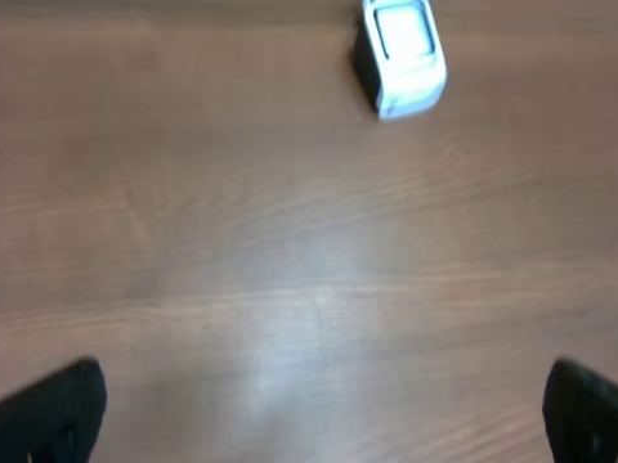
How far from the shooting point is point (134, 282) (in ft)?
1.42

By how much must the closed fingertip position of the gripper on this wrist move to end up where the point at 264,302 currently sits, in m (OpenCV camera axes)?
(-0.048, 0.041, 0.349)

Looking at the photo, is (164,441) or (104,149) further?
(104,149)

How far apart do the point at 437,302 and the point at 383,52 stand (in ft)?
0.98

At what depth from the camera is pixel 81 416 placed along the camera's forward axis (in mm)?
86

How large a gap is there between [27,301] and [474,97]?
0.60 m

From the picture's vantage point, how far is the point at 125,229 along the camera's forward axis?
44.9cm

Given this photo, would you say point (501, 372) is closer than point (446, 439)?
No

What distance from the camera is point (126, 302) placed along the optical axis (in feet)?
1.39

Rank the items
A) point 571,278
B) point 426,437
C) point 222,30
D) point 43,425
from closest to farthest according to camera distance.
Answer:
point 43,425, point 426,437, point 571,278, point 222,30

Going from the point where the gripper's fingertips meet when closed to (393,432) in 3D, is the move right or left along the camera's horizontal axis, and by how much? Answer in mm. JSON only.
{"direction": "right", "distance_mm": 84}

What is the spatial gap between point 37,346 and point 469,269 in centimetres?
46.2

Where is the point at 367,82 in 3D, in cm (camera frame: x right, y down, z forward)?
(7.8, -19.7, 55.1)

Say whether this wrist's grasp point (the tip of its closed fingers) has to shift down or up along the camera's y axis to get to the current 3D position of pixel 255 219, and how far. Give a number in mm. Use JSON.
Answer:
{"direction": "up", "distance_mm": 48}

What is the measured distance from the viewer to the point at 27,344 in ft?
1.31

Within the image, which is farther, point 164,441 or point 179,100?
point 179,100

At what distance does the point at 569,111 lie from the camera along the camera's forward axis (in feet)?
1.98

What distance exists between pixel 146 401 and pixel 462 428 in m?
0.32

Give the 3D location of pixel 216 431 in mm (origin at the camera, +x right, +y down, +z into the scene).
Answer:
(-87, 190, 396)

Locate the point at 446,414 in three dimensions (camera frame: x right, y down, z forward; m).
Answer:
(0.143, 0.192, 0.431)

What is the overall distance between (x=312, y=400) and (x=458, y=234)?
0.851 ft

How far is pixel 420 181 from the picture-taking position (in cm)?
52.3

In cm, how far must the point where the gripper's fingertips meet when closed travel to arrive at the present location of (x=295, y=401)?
34.8

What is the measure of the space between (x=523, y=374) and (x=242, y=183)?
38.3 cm

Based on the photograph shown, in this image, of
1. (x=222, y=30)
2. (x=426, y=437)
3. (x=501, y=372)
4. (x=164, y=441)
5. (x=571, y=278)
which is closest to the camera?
(x=164, y=441)

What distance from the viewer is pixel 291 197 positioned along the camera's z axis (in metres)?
0.49

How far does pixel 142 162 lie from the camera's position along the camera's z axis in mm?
477
